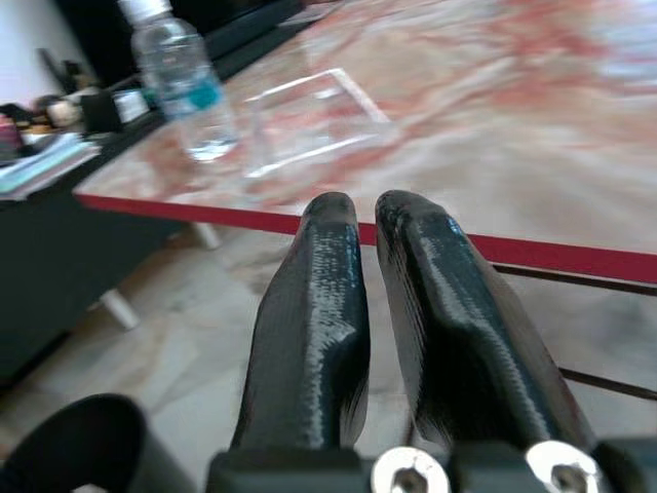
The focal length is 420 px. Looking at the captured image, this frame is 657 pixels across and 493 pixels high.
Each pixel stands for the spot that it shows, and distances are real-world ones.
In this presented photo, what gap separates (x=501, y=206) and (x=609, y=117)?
11.1cm

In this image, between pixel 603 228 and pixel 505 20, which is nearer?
pixel 603 228

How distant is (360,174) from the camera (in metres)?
0.263

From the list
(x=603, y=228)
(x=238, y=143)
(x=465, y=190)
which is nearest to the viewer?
(x=603, y=228)

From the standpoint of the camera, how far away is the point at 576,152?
0.224m

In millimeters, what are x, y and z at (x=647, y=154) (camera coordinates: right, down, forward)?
(161, -46, 208)

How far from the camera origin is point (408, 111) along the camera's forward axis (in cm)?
32.8

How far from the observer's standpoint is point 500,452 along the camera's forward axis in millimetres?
62

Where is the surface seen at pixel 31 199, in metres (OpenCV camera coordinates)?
(-0.664, -0.106, 0.933)

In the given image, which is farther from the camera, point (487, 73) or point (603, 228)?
point (487, 73)

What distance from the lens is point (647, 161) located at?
0.669ft

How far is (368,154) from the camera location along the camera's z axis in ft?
0.927

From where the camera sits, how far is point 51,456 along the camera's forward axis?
794mm

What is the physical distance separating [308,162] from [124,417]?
70.5 cm

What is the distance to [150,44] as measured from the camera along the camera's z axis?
328 mm

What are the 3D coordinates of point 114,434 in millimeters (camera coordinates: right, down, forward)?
(-411, 363, 806)

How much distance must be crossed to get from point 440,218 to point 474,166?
0.176m

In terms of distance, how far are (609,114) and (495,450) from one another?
26.0 cm

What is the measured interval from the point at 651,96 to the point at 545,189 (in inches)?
4.89

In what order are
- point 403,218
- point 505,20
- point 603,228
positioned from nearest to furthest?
point 403,218 < point 603,228 < point 505,20

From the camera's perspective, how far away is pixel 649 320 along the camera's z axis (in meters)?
0.947

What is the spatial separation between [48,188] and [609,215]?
1.086 meters

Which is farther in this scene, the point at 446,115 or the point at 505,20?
the point at 505,20
